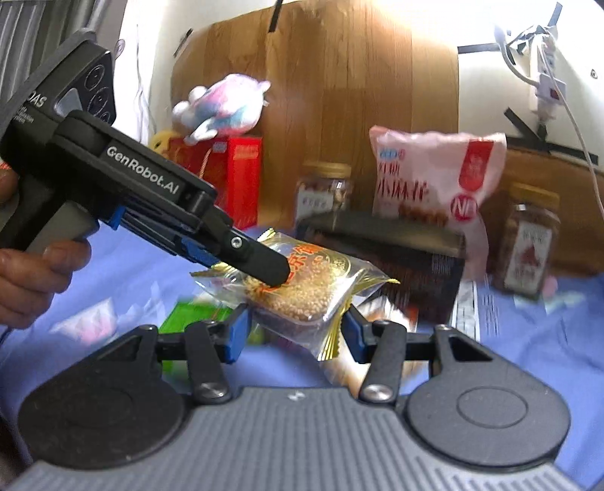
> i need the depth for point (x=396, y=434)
4.3 cm
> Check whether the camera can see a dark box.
Yes
